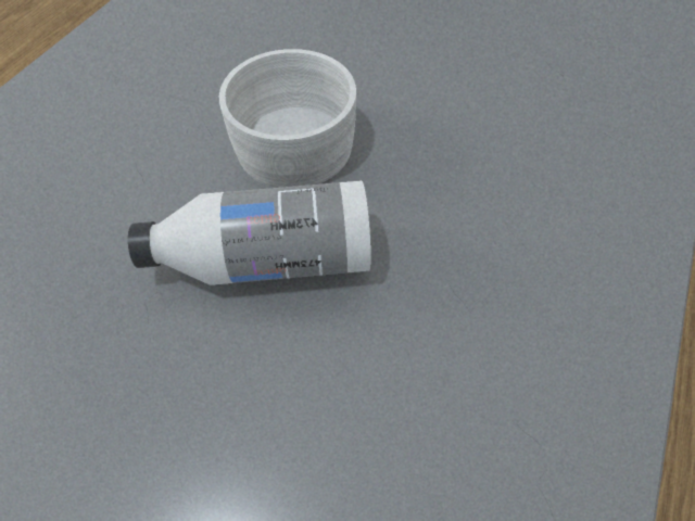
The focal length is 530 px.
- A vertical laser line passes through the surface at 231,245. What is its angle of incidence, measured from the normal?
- 46°
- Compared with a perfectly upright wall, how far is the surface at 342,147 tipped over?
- 4°
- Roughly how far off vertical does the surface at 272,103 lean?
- 7°
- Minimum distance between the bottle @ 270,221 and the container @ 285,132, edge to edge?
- 3cm
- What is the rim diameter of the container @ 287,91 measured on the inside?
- 9cm
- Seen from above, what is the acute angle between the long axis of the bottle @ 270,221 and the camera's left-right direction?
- 6°
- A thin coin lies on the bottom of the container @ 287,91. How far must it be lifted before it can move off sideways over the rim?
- 5cm
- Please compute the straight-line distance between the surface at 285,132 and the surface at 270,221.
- 15cm
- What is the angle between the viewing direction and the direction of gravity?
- 33°
